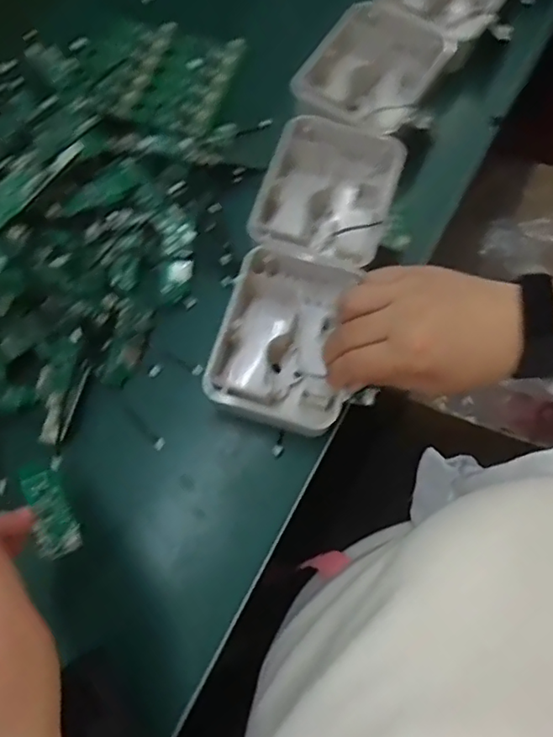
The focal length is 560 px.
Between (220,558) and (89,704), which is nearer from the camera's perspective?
(89,704)

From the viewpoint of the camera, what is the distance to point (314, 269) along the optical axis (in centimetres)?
43.0

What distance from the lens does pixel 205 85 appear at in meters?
0.51

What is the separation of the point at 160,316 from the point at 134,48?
283 millimetres

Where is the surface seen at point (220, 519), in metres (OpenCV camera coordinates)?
(-0.042, 0.112, 0.417)

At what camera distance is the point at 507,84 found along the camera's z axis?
533 millimetres

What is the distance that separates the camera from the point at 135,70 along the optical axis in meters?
0.52

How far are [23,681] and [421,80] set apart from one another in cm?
54.2

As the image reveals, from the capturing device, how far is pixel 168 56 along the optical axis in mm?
530

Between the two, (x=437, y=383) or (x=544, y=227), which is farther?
(x=544, y=227)

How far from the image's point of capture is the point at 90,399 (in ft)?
1.42

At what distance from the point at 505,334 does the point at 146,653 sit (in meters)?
0.32

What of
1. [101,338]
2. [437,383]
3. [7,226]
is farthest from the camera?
[101,338]

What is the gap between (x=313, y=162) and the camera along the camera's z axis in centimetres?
48.1

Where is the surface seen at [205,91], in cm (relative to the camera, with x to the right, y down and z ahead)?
(-6.5, -25.4, 51.2)

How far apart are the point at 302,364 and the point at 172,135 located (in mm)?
236

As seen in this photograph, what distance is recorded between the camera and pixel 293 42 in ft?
2.81

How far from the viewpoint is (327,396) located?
0.42m

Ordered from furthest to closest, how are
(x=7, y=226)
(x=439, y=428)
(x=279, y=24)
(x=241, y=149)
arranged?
(x=279, y=24) > (x=439, y=428) > (x=241, y=149) > (x=7, y=226)

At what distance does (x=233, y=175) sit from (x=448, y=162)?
0.640 ft

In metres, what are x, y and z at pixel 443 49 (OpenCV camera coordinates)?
(0.152, -0.291, 0.511)

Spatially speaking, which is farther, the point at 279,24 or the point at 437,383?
the point at 279,24

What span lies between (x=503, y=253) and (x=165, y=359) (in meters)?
0.47
